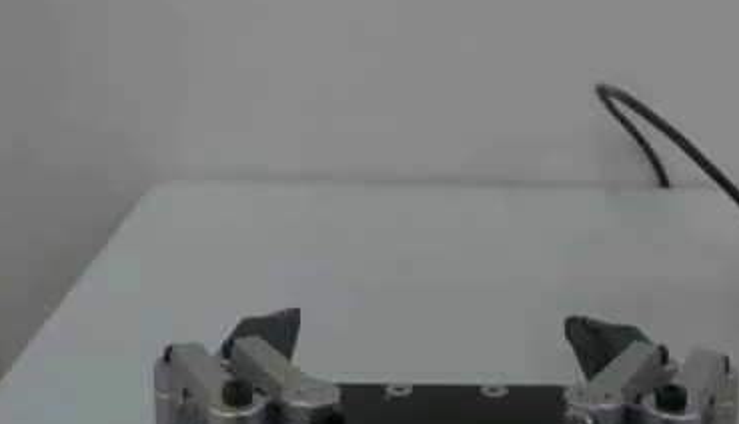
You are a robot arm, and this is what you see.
What's the range from the camera to point (415,23)?
A. 2.363 m B. 5.040 m C. 0.519 m D. 1.108 m
C

Give me the direct distance from point (737,271) to point (551,175).
A. 0.174 m B. 0.345 m C. 0.245 m
A

State how much farther from the camera point (551,175) is than point (539,381).
A. 0.208 m B. 0.052 m C. 0.104 m
A

Estimate how far from the lens point (737,271) is.
A. 1.100 m B. 0.715 m C. 0.464 m D. 1.694 m
C

What's the distance from my viewpoint to point (651,217)?
A. 0.115 m B. 0.320 m C. 0.192 m D. 0.535 m
D

